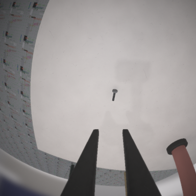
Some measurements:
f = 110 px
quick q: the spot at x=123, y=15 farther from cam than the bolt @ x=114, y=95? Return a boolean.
false

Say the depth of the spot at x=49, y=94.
20.8 cm

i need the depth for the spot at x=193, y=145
30.7 cm

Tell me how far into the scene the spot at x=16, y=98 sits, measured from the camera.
104.1 cm

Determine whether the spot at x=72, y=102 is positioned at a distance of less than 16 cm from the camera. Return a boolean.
false

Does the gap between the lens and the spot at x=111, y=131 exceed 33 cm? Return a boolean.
false

